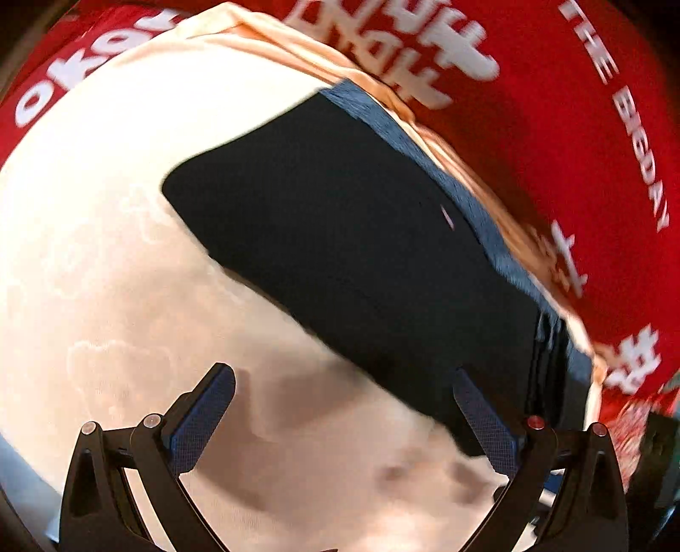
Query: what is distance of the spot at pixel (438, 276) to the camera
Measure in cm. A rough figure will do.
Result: 19cm
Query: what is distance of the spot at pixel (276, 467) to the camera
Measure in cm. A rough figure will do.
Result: 13cm
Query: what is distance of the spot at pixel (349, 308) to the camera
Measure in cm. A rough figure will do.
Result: 16cm
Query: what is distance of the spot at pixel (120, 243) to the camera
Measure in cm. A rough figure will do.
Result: 11cm
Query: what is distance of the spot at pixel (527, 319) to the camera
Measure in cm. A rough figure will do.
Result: 24cm
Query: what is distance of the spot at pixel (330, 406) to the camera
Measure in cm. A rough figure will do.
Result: 15cm
